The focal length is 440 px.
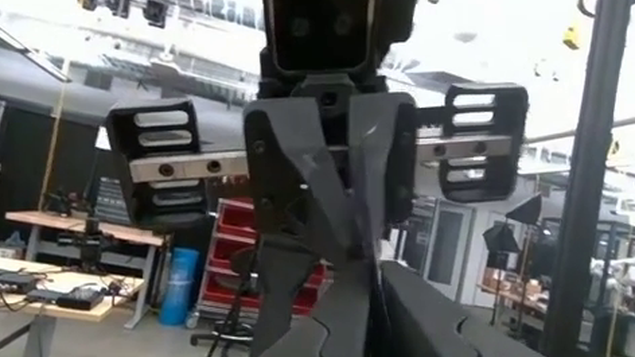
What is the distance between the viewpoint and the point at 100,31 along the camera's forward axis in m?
4.266

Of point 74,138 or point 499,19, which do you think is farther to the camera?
point 74,138

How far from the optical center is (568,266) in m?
0.517

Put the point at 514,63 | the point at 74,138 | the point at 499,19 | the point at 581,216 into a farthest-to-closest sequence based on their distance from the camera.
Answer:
the point at 74,138
the point at 514,63
the point at 499,19
the point at 581,216

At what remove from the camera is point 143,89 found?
4.812 m

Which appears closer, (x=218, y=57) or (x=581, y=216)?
(x=581, y=216)

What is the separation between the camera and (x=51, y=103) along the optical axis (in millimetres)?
4455

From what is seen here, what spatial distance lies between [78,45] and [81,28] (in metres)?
0.269

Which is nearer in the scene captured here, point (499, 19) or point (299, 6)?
point (299, 6)

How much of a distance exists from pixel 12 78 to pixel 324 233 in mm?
5268

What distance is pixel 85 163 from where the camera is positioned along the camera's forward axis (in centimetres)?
437.1

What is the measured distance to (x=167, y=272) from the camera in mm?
4095

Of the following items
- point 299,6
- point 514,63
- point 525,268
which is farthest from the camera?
point 525,268

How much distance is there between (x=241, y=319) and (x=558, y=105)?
11.926 ft

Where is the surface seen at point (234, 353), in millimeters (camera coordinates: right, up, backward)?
(-708, -1501, -3667)

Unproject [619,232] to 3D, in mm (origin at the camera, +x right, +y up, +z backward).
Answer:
(3277, -581, -4514)

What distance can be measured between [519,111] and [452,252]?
5337 millimetres

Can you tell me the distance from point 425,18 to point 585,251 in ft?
11.489

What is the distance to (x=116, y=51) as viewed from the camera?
14.750 ft

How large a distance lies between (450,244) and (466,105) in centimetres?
532.9

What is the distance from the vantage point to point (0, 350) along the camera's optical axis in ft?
9.363

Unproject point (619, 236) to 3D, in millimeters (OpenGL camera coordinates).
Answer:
(3278, -625, -4512)

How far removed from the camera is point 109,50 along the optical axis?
14.787 feet
